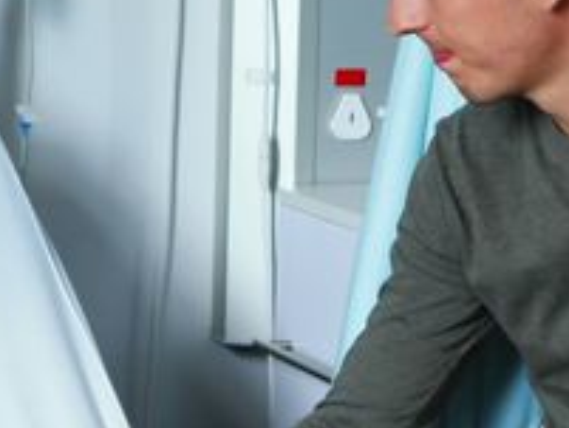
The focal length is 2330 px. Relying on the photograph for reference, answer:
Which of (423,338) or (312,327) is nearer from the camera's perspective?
(423,338)

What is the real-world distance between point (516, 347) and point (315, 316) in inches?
33.6

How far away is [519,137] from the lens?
2.06 m

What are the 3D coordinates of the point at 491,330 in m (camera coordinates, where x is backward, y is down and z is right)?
(-2.17, 0.11, 0.19)

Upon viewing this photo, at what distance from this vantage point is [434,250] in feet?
6.90

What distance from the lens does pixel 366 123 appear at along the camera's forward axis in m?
3.12

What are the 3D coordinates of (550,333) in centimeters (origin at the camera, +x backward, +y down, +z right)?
(-202, 10, 23)

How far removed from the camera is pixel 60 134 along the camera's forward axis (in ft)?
10.2

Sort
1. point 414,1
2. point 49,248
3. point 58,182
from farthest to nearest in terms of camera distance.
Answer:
point 58,182
point 49,248
point 414,1

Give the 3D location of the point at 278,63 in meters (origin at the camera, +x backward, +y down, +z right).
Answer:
(-3.09, -0.20, -0.01)

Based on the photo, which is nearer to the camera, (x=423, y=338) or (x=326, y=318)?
(x=423, y=338)

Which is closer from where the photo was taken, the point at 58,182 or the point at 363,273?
the point at 363,273

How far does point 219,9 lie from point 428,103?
2.93 ft

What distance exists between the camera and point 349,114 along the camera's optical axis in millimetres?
3107

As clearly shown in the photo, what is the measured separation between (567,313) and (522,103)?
20cm

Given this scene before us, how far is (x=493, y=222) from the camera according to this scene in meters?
2.04

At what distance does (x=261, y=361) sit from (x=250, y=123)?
32 centimetres

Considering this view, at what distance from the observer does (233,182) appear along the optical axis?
10.5 ft

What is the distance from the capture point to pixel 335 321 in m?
2.93

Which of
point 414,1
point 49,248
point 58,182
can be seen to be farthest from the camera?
point 58,182

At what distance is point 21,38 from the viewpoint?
306 centimetres

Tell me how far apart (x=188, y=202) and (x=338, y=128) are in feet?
0.81

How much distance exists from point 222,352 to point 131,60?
42 centimetres
